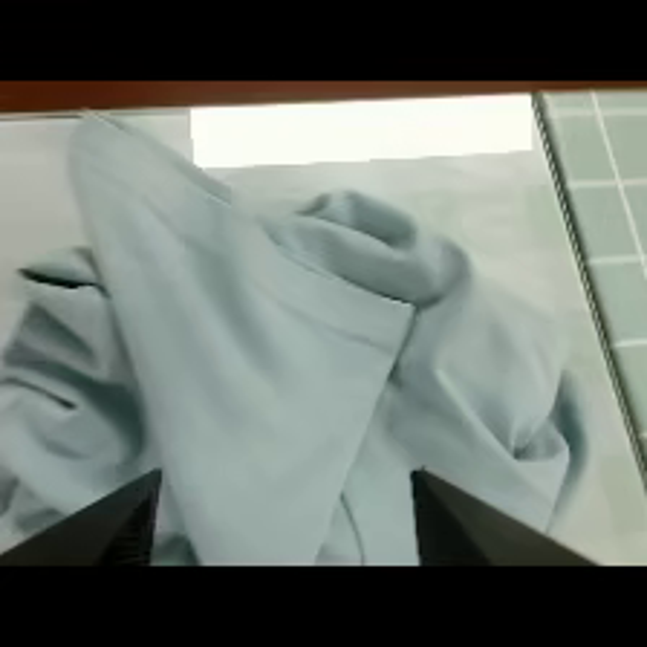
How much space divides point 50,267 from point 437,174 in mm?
218

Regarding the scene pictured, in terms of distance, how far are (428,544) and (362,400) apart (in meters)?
0.15

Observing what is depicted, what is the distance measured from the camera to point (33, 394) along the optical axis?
30.1 cm

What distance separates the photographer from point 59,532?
147 millimetres

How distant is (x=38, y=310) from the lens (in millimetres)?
312

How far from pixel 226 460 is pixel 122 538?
14.1 cm

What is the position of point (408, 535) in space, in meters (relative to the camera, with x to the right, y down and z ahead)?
(0.061, 0.085, 0.317)

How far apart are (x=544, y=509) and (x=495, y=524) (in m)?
0.19

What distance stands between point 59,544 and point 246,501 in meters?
0.16

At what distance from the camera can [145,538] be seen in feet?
0.59

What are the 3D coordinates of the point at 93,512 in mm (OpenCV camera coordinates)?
(-45, 37, 160)

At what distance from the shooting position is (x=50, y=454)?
298mm

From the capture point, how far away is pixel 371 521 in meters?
0.32

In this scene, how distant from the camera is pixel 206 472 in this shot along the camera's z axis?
0.970 feet

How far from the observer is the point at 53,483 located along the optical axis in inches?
11.55

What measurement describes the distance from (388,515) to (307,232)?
147 millimetres

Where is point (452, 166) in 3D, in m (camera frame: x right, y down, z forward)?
(0.099, -0.112, 0.382)

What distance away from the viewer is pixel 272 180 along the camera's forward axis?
359 mm
